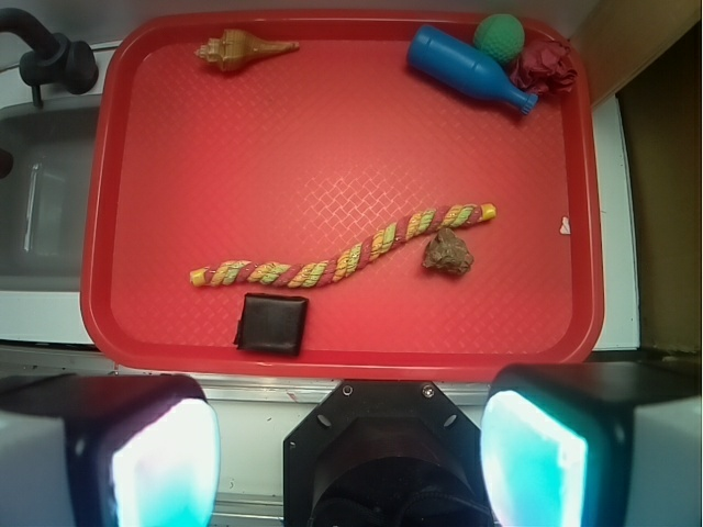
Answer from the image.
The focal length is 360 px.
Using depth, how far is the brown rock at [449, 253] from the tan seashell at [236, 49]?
I'd say 24.6 cm.

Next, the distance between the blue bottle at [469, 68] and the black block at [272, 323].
Roughly 25.2 cm.

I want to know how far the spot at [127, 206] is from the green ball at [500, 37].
Roughly 34.3 cm.

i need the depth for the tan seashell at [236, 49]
30.1 cm, roughly.

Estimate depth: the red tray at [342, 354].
Around 28.5 cm.

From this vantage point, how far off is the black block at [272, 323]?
Approximately 27.2 cm.

